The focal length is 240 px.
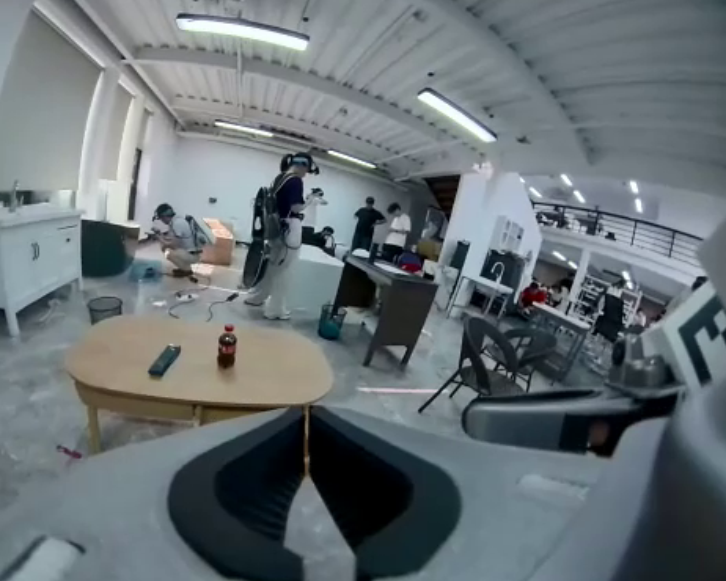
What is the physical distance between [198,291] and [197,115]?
410.5 cm

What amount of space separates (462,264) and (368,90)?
130.68 inches

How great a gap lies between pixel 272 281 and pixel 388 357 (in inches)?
50.58

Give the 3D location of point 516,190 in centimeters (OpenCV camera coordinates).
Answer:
(357.6, -222.5, 502.8)

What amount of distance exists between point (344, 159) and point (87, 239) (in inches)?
197.93

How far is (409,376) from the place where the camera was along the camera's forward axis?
1950 mm

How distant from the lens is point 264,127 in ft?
13.452

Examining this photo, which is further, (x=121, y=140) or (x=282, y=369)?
(x=121, y=140)

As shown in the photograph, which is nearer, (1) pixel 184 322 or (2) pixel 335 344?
(1) pixel 184 322

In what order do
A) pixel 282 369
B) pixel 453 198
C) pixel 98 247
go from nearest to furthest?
1. pixel 282 369
2. pixel 98 247
3. pixel 453 198

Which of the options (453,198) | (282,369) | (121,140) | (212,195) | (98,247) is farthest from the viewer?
(453,198)

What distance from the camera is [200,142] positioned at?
12.563 ft

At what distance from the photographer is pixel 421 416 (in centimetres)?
148.9

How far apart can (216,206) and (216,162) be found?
988 millimetres

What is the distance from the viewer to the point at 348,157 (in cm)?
483.0

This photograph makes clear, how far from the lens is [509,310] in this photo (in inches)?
167.02

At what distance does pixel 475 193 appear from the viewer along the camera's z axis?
4.462m

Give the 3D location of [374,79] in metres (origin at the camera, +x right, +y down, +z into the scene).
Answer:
(0.277, -2.577, 2.413)

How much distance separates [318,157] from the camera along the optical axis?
4825 millimetres

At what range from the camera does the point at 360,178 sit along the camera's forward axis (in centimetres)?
524.6

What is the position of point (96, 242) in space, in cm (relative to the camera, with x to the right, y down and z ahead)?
(-266.4, -52.3, 146.5)

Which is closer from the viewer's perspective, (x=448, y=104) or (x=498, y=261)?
(x=448, y=104)

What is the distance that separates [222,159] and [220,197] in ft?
2.780
